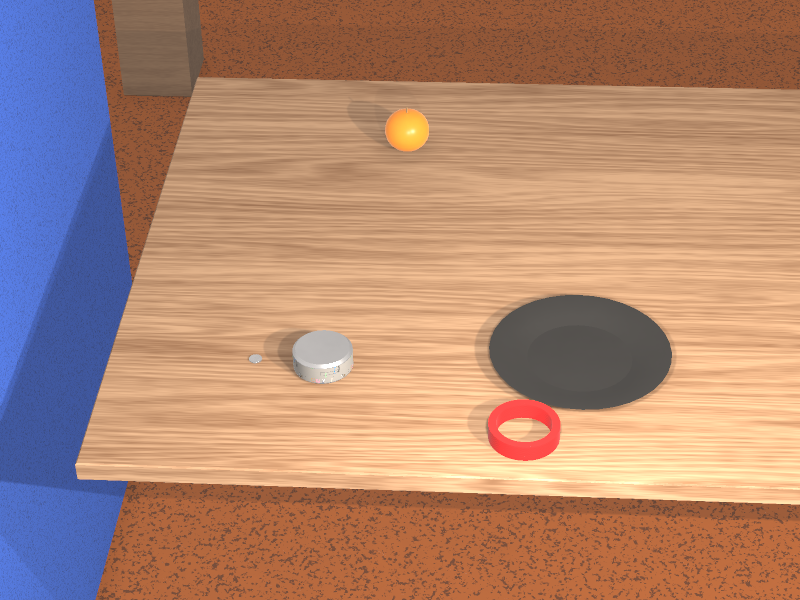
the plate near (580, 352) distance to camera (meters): 2.45
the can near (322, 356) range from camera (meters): 2.41
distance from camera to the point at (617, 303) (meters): 2.52
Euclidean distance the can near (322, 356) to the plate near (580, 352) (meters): 0.37
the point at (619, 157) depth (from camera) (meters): 2.87
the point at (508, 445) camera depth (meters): 2.27
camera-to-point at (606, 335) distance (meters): 2.48
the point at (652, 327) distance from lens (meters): 2.48
